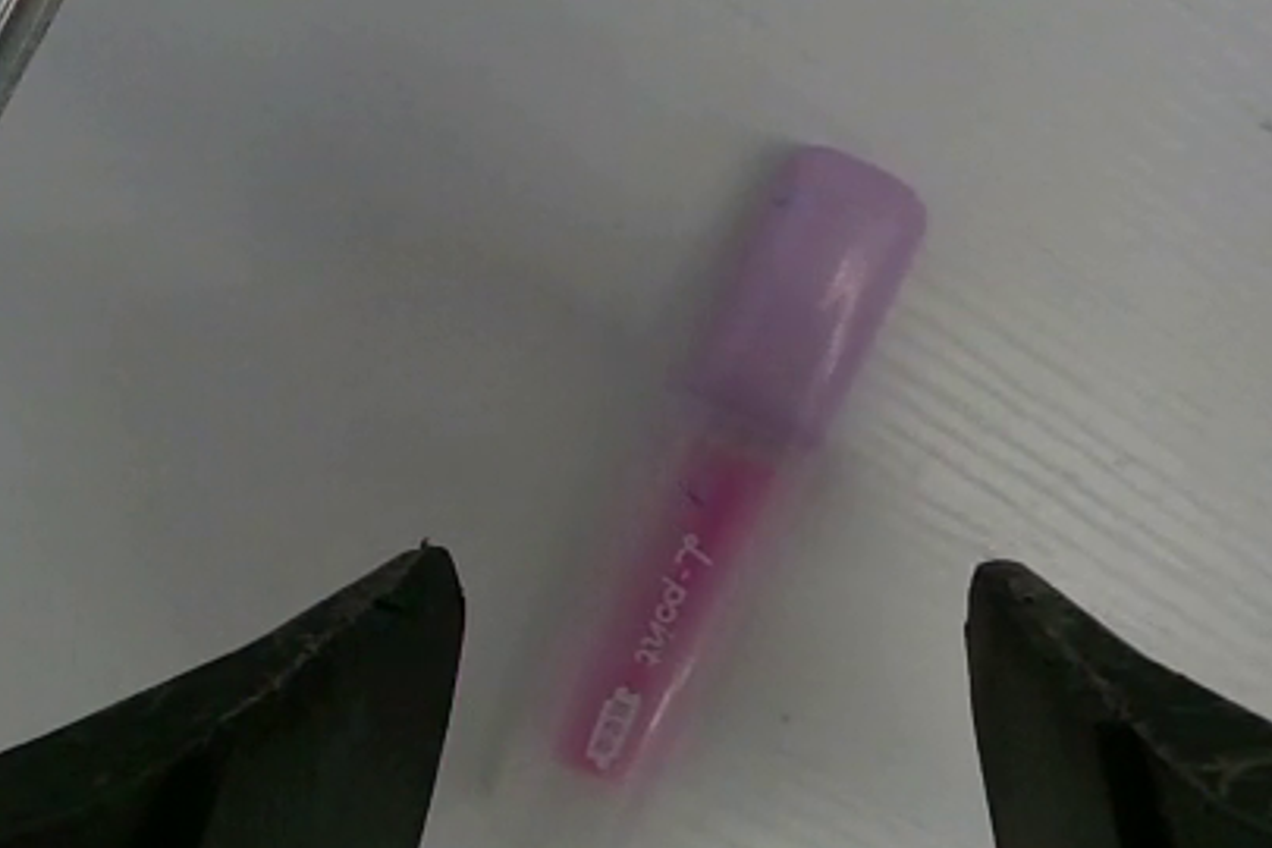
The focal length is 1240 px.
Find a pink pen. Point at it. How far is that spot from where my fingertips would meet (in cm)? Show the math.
Where the fingertips would meet: at (707, 587), depth ≈ 14.9 cm
Pink pen: at (833, 240), depth ≈ 18.8 cm
Ahead = object depth − fingertip depth = 18.8 − 14.9 = 3.9 cm
Right of the fingertips ≈ 1.8 cm
Down from the fingertips ≈ -4.8 cm
Straight-line distance = √(ahead² + right² + down²) = √(3.9² + 1.8² + (-4.8)²) = 6.4 cm
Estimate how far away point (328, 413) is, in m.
0.190
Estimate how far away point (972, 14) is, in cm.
18.8
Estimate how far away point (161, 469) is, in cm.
18.9
